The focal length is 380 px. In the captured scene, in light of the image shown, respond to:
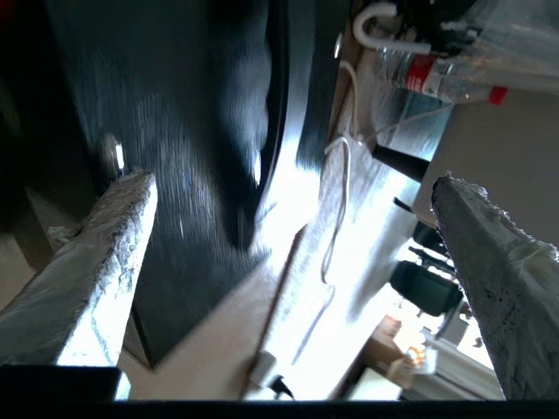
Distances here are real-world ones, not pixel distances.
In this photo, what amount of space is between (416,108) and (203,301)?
0.786 metres

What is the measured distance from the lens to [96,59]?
0.114m

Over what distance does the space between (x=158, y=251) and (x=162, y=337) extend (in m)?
0.054

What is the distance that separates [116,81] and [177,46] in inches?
1.08

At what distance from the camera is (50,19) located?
0.101m

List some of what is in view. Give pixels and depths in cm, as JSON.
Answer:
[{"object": "black case", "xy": [182, 145], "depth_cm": 15.5}]

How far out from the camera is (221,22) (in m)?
0.145

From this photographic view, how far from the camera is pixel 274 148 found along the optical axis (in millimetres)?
173

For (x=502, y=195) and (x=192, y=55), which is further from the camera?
(x=502, y=195)

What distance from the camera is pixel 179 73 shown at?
5.50 inches

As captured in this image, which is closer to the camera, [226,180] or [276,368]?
[226,180]

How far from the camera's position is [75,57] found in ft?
0.358

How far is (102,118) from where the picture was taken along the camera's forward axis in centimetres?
12.3

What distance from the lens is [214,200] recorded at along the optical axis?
18.4 centimetres

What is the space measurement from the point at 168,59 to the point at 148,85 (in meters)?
0.012

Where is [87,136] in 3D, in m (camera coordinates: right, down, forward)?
(-0.064, -0.024, 0.121)

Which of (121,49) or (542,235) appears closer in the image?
(121,49)

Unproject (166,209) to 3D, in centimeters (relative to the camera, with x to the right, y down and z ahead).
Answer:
(-4.9, 0.0, 16.1)
